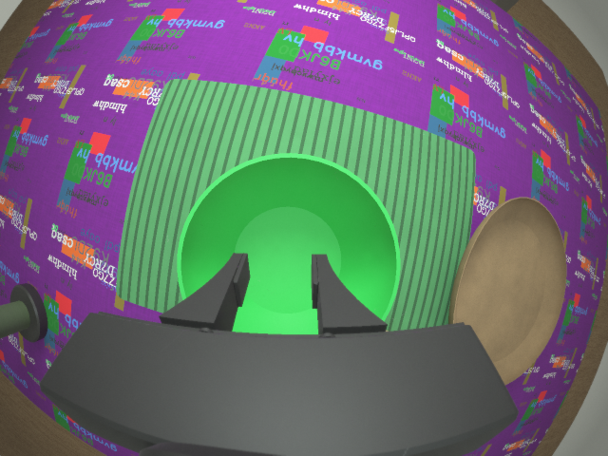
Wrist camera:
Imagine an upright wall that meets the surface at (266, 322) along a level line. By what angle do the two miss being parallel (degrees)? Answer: 36 deg
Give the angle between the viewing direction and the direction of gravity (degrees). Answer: 6 deg
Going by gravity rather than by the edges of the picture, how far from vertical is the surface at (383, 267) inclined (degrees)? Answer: 17 deg
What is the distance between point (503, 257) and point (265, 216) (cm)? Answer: 32.4cm
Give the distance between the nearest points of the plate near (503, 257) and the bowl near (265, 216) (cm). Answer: 10.2cm
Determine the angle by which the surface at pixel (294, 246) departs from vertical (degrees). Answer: 90 deg
